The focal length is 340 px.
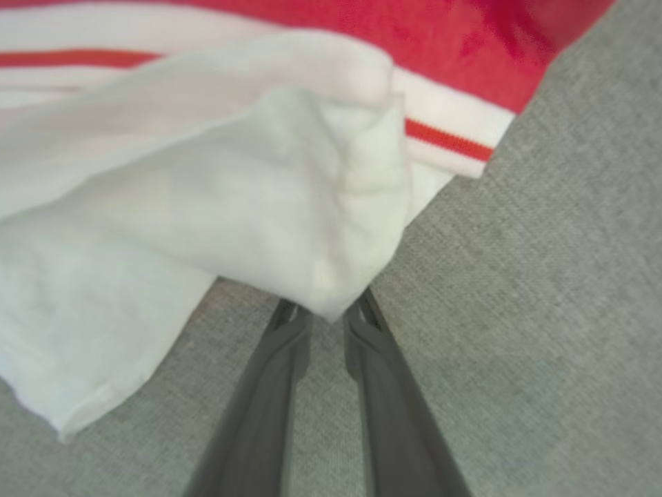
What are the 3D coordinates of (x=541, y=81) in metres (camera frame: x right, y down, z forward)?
(0.051, -0.041, 0.084)

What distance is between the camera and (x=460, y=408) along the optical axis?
103mm

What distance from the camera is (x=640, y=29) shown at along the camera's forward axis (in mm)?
84

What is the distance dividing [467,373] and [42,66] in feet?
0.450

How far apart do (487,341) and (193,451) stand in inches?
3.72

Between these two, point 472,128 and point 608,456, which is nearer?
point 472,128

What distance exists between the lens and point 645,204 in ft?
0.306

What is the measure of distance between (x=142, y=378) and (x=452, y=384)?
0.289 ft

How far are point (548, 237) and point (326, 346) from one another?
67mm

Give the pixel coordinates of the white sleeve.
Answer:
(184, 194)

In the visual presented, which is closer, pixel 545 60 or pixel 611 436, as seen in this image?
pixel 545 60

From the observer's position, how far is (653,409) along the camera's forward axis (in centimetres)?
10.9

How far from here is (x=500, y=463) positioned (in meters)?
0.108

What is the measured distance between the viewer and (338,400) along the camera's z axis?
3.92 inches

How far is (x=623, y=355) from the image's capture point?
0.103 meters

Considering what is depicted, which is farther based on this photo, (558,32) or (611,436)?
(611,436)

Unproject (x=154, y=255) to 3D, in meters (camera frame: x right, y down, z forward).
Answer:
(-0.046, 0.002, 0.085)

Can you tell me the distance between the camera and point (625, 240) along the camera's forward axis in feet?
0.311
